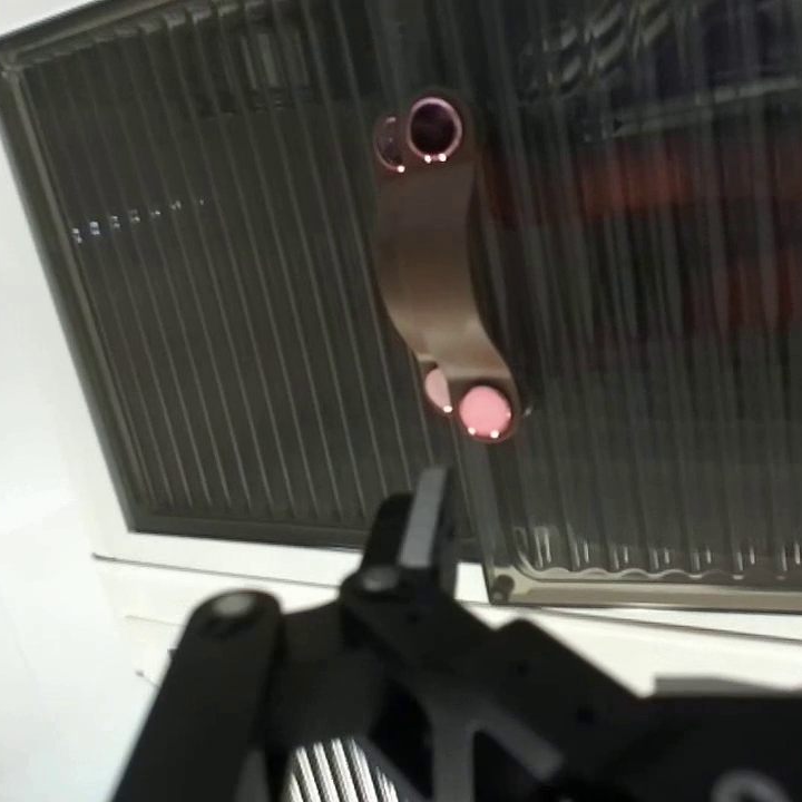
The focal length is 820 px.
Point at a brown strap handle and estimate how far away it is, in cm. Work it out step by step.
Position in the image: (428, 266)
Opposite edges: (408, 102), (463, 430)
Size in pixels = √((463 − 408)² + (430 − 102)²) = 333 px
True size ≈ 10.1 cm
Distance from the camera = focal length × true size / size in pixels = 820 × 10.1 / 333 = 24.9 cm
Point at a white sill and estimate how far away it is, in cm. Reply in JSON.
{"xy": [256, 561], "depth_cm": 33.4}
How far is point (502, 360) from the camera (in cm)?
24.9
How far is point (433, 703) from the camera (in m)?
0.097
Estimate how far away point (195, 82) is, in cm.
27.4
